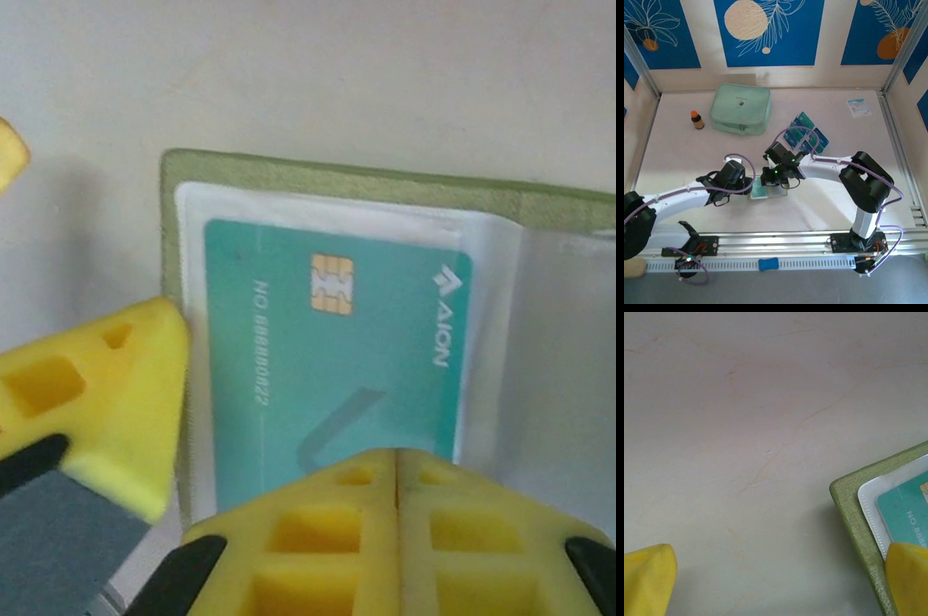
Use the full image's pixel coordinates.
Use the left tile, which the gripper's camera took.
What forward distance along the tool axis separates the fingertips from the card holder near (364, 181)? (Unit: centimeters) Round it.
About 4 cm.
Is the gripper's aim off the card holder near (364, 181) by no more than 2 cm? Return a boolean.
False
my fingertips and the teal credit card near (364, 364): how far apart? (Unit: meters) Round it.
The gap is 0.02 m.
